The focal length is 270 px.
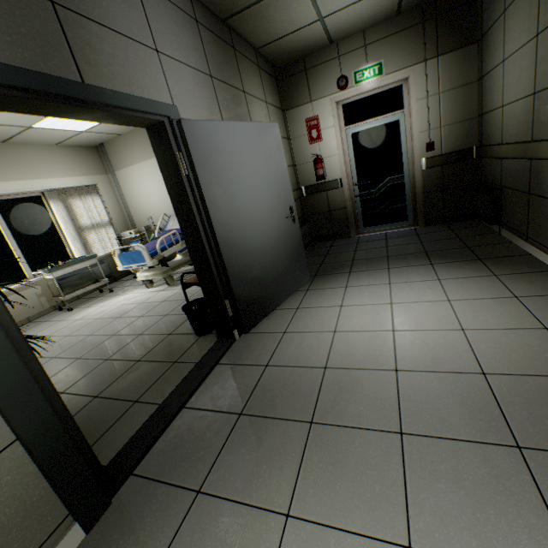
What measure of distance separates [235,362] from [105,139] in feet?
22.3

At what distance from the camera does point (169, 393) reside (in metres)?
2.27

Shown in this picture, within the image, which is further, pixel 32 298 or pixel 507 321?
pixel 32 298

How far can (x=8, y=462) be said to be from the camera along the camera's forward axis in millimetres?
1147

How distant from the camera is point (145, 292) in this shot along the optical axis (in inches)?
212

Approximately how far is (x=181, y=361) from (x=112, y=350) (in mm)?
1196

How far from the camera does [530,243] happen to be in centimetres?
309

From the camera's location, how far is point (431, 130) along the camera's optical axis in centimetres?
454

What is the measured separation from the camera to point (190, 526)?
130 centimetres

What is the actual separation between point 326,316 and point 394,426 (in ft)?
4.55

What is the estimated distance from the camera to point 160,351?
298 centimetres

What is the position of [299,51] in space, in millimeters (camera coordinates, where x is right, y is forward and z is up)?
(415, 4500, 3649)

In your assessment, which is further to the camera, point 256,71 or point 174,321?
point 256,71

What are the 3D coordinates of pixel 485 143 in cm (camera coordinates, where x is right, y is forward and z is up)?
(315, 407, 194)

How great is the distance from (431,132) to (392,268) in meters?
2.68

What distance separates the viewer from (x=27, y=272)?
18.0ft

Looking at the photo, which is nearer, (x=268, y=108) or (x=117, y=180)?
(x=268, y=108)

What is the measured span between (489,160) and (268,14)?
3606 millimetres

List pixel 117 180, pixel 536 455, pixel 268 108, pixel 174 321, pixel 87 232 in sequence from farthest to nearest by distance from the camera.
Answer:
pixel 117 180
pixel 87 232
pixel 268 108
pixel 174 321
pixel 536 455

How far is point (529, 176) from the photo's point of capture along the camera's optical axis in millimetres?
2963

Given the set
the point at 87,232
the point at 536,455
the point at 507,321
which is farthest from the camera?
the point at 87,232

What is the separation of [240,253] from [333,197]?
338cm

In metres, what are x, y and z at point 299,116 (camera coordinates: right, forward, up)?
(0.47, 5.12, 2.95)
